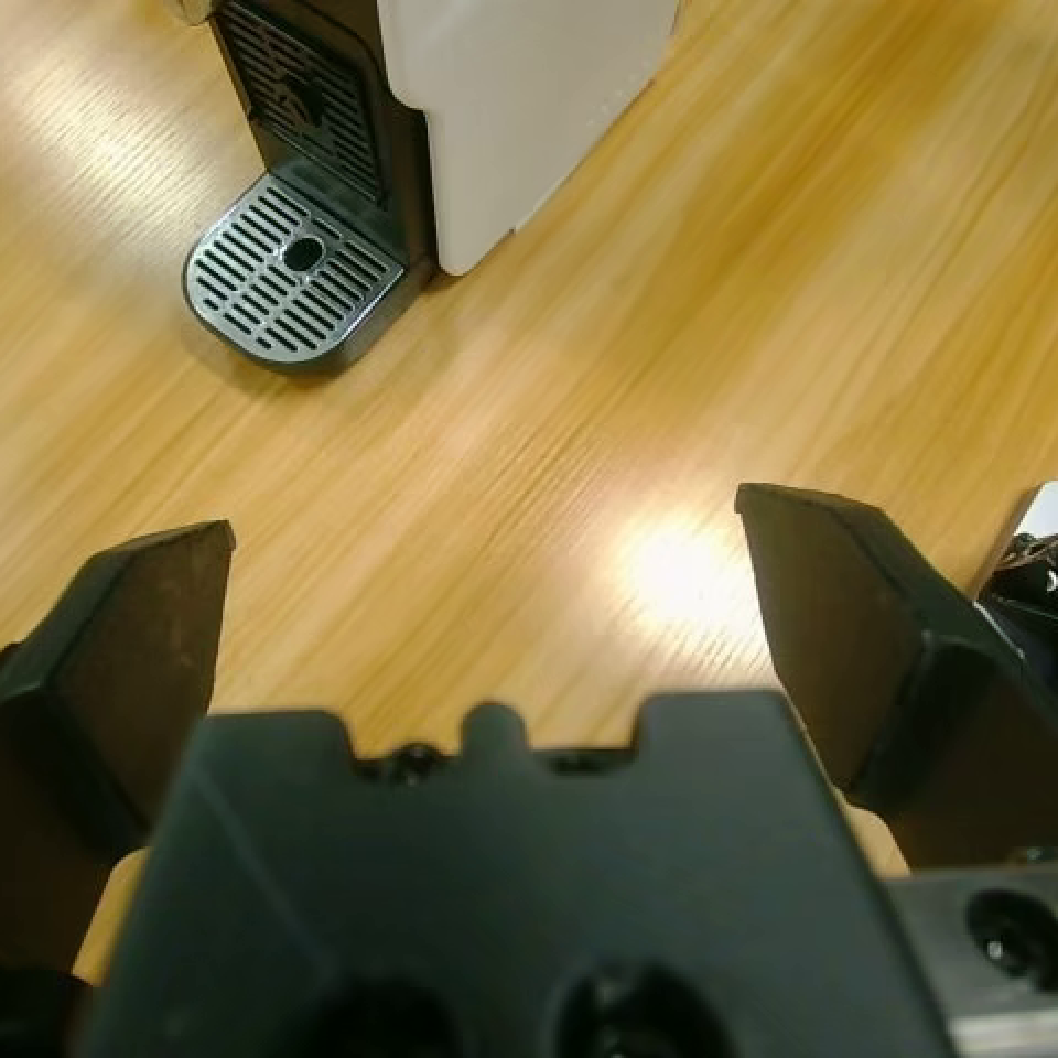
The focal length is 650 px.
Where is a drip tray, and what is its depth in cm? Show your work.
Pixel: (283, 281)
Edges: (211, 229), (368, 341)
Apparent span = sqrt((368 - 211)**2 + (341 - 229)**2) = 193 px
Real span ~ 8.7 cm
Depth = focal length * real span / apparent span = 650 * 8.7 / 193 = 29.3 cm
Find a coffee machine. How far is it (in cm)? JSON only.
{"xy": [415, 122], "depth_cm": 22.7}
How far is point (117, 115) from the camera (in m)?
0.339
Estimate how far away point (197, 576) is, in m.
0.106
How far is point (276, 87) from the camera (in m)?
0.237
